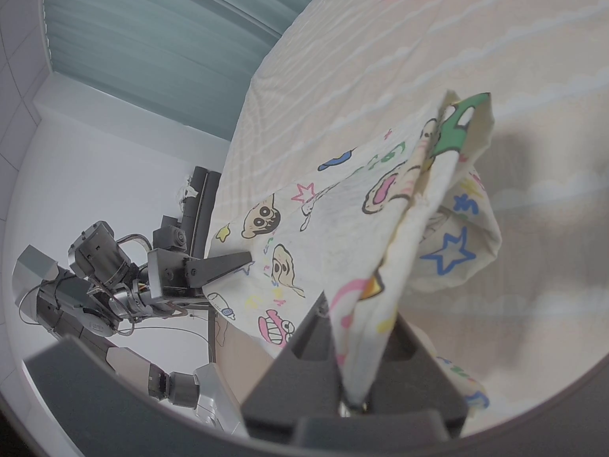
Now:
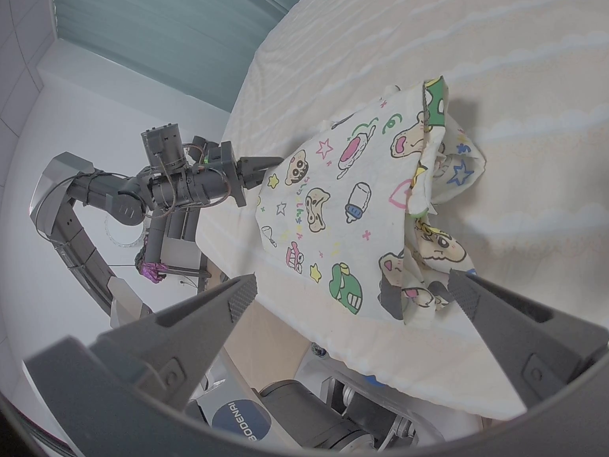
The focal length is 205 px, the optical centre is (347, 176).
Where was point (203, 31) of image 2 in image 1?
[196, 60]
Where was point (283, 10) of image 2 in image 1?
[277, 35]
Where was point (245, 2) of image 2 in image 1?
[237, 28]
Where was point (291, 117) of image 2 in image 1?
[296, 155]
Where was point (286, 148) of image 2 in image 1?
hidden
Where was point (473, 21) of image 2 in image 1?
[515, 37]
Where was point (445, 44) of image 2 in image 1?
[486, 68]
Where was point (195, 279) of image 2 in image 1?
[204, 312]
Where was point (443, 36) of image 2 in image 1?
[481, 56]
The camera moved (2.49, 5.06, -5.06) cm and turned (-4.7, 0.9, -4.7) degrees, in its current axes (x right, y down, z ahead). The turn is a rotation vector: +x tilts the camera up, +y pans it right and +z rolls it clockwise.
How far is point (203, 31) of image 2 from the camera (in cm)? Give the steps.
Match in image 1: (196, 60)
Lens distortion: too large to triangulate
Estimated depth ≈ 128.6 cm
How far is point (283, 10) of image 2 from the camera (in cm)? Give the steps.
Match in image 1: (277, 35)
Lens distortion: too large to triangulate
Estimated depth ≈ 122.6 cm
